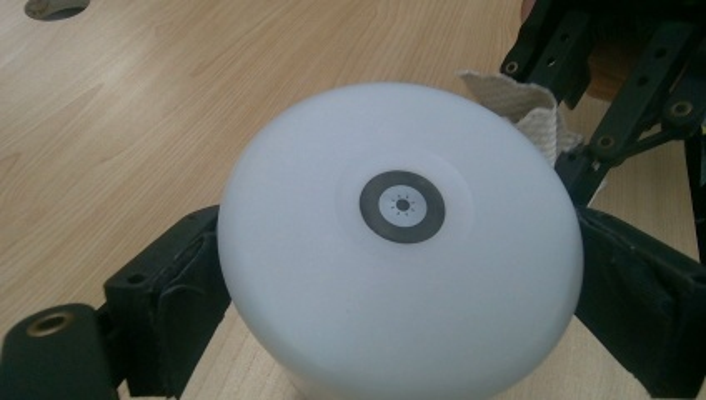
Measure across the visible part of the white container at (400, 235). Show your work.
Actual size ≈ 7.3 cm
Edge pixels: (218, 241), (580, 241)
Apparent size = 580 - 218 = 362 px
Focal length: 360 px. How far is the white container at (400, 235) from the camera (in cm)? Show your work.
Distance from the camera = focal length * actual size / apparent size = 360 * 7.3 / 362 = 7.3 cm
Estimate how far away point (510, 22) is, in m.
0.336
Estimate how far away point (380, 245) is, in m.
0.067
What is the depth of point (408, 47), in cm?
30.6
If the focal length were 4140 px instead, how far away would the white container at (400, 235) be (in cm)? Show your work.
Distance from the camera = focal length * actual size / apparent size = 4140 * 7.3 / 362 = 83.5 cm
